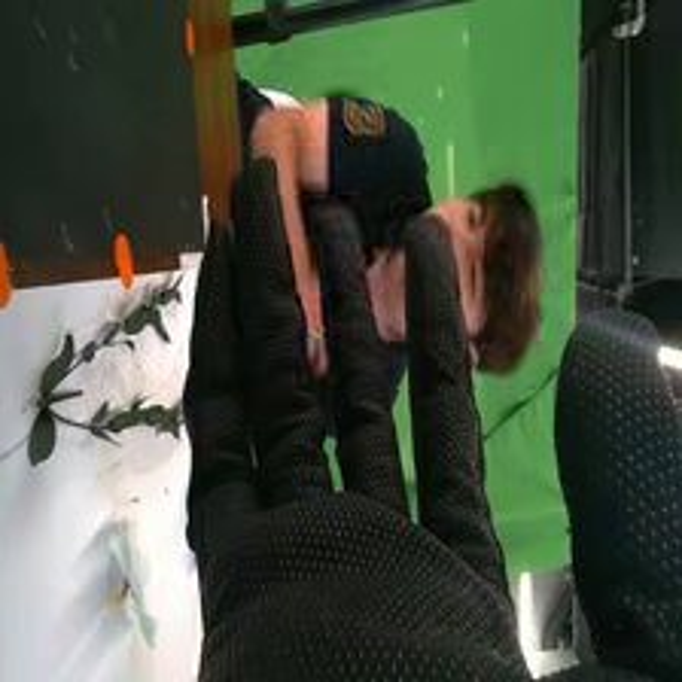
[request] Depth of the surface at column 382, row 89 from the viewer?
[reply] 51.8 inches, roughly.
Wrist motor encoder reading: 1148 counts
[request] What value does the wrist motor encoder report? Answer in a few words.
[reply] 1148 counts
[request] Going by depth from the camera, is the pale flower at column 132, row 580 the nearer one relative to the leafy sprig at column 156, row 418? Answer yes or no.
[reply] Yes
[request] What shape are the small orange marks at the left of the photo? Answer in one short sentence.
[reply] They look like small rounded ovals.
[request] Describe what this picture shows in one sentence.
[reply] A black mesh-covered hand reaches forward in a sideways view, with a leafy sprig and a pale flower on a white surface and a dark-haired person in front of a green backdrop.
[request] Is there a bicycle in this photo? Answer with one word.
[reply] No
